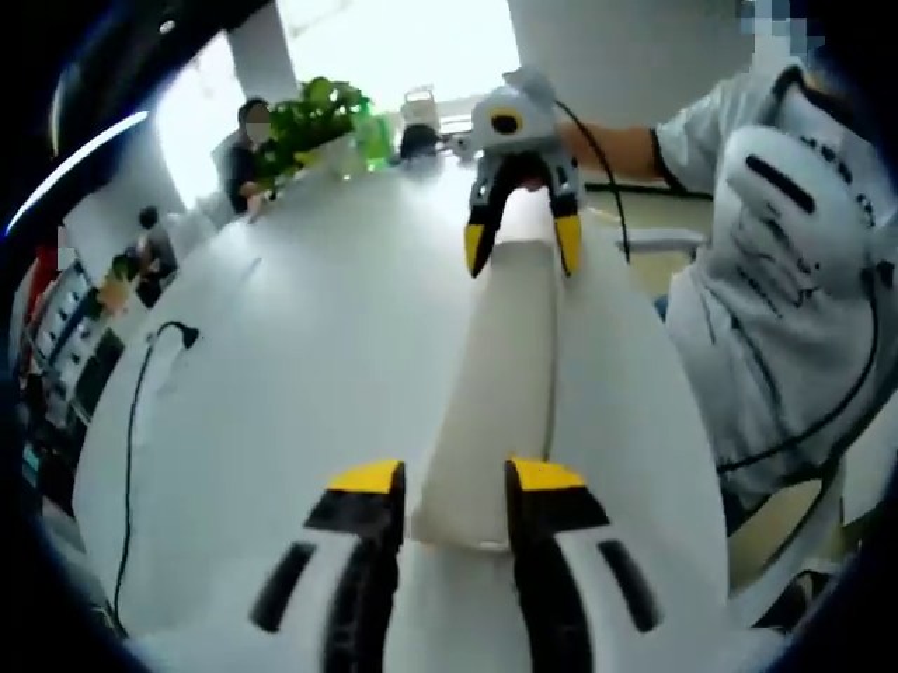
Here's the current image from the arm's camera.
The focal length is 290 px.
I'd like the distance from the camera to the long pale cutlery case at (x=494, y=400). Tell me briefly.
Answer:
Approximately 16.6 centimetres.
How far is the white counter at (x=267, y=407) from me, looking through this camera? Tell me briefly.
Answer:
Somewhere near 21.4 centimetres.
Jaw opening for the long pale cutlery case at (x=494, y=400)? Tell me briefly.
Answer:
Approximately 6.1 centimetres.
